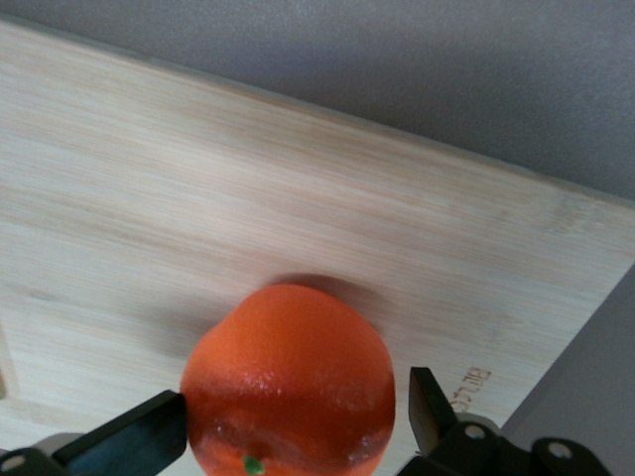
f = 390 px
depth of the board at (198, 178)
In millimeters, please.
137
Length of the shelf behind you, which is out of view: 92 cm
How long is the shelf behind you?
The shelf behind me is 92 cm long.
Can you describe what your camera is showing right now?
An orange fruit with a small green stem spot sits between my two dark gripper fingers. Under it is a pale wooden board with some brown lettering near one edge. The board lies on a plain grey surface.
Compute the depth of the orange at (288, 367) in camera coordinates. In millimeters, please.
119
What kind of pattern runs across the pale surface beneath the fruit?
It has a fine, streaky wood grain.
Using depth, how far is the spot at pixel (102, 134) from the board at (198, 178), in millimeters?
35
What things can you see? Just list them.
Orange fruit, wooden board, gripper fingers, grey surface
